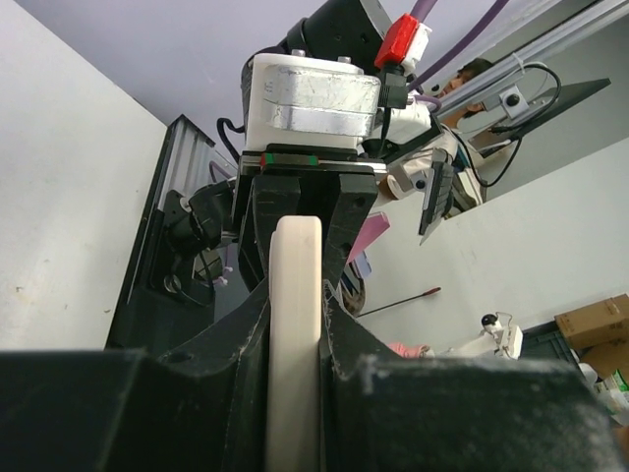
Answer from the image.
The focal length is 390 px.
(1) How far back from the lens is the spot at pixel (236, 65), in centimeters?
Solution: 72.5 cm.
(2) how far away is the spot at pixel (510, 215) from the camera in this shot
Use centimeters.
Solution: 244.0 cm.
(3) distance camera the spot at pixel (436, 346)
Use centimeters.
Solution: 232.4 cm.
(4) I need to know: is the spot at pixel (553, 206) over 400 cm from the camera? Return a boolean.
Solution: False
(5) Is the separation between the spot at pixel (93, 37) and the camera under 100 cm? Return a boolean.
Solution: True
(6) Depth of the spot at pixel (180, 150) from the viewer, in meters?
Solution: 0.739 m.
